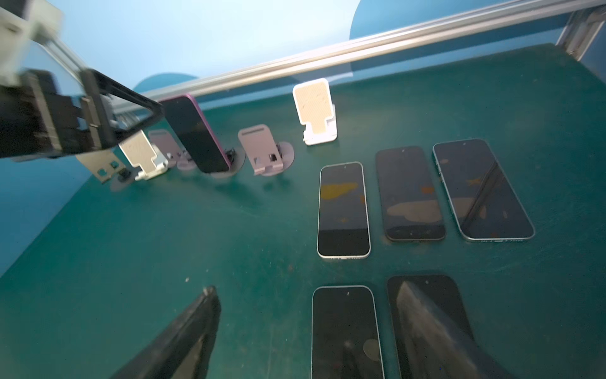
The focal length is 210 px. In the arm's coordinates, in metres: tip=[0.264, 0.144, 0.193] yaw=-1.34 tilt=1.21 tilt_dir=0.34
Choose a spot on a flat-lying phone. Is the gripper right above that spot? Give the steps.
Flat-lying phone: at (346, 346)
Where the gripper would land: (350, 343)
Gap right in the picture: about -0.006 m
Gap up in the picture: about -0.002 m
Picture right, in the arm's axes = (cos(yaw), sin(yaw)) = (cos(-1.34), sin(-1.34)) = (0.229, -0.973)
Picture up, in the arm's axes = (-sin(yaw), cos(yaw)) = (0.973, 0.229)
Move = gap right * picture right + gap up * picture up = -0.006 * (0.229, -0.973) + (-0.002) * (0.973, 0.229) = (-0.003, 0.005) m
New position = tip + move = (0.264, 0.144) + (-0.003, 0.005) = (0.261, 0.149) m
Distance to move = sqrt((-0.003)^2 + 0.005^2) = 0.006 m
Lined up (within 0.02 m)? 0.006 < 0.02, so yes
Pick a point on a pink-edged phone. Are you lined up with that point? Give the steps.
Pink-edged phone: at (184, 115)
Where the gripper would land: (350, 343)
Gap right in the picture: about -0.211 m
Gap up in the picture: about 0.277 m
Picture right, in the arm's axes = (cos(yaw), sin(yaw)) = (cos(-1.34), sin(-1.34)) = (0.229, -0.973)
Picture up, in the arm's axes = (-sin(yaw), cos(yaw)) = (0.973, 0.229)
Move = gap right * picture right + gap up * picture up = -0.211 * (0.229, -0.973) + 0.277 * (0.973, 0.229) = (0.221, 0.269) m
New position = tip + move = (0.264, 0.144) + (0.221, 0.269) = (0.485, 0.413) m
Distance to move = sqrt(0.221^2 + 0.269^2) = 0.348 m
Lined up (within 0.02 m)? 0.348 >= 0.02, so no
